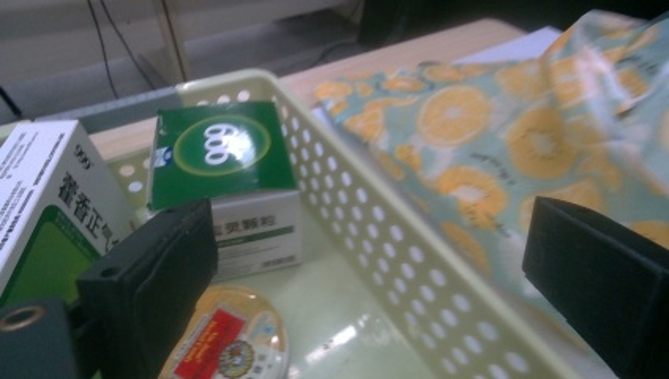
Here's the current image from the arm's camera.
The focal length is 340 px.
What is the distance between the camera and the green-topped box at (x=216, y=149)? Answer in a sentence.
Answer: The camera is 192 mm from the green-topped box at (x=216, y=149).
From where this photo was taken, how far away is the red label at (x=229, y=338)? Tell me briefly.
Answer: Estimated at 177 mm.
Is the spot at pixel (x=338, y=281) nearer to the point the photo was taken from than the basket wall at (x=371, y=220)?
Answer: Nope
